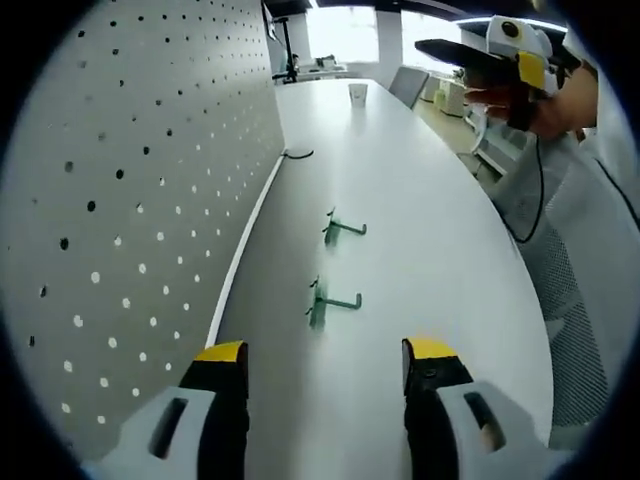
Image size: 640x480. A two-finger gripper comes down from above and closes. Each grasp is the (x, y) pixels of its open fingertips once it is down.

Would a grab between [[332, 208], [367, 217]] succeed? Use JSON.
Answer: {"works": false, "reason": "misses"}

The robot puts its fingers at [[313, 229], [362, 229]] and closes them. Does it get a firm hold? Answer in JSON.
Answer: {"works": true}

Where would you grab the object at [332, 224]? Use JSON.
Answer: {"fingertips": [[320, 225], [357, 237]]}

